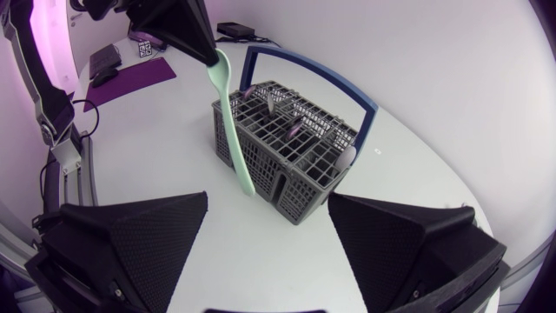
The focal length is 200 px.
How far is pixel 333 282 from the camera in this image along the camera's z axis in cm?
24.0

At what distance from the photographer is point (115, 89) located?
0.497 metres

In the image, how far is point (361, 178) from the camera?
397mm

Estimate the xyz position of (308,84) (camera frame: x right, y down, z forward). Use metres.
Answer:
(0.136, -0.217, 0.664)

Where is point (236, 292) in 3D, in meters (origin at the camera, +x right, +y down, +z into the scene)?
(-0.046, 0.201, 0.216)

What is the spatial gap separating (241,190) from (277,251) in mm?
122

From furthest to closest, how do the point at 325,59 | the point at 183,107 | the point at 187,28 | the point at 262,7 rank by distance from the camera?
1. the point at 262,7
2. the point at 325,59
3. the point at 183,107
4. the point at 187,28

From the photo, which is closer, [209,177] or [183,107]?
[209,177]

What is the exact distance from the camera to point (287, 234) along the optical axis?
0.292 m

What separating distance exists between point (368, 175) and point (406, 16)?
21.80 inches

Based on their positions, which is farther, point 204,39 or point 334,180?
point 334,180

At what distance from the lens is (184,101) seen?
494 mm

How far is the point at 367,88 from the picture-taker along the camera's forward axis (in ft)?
2.265

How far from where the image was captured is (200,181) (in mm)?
336

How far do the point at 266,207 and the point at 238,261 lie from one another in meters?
0.104

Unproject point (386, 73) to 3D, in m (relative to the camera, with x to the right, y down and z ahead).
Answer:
(0.428, -0.269, 0.603)

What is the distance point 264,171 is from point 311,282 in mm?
186

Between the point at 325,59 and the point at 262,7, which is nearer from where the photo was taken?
the point at 325,59

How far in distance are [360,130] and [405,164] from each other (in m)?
0.361

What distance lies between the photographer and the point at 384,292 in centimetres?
5.1

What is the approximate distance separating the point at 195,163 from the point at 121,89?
1.438 feet

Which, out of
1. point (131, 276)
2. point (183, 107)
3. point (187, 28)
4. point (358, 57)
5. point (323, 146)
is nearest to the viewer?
point (131, 276)

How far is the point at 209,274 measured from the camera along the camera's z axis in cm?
22.8
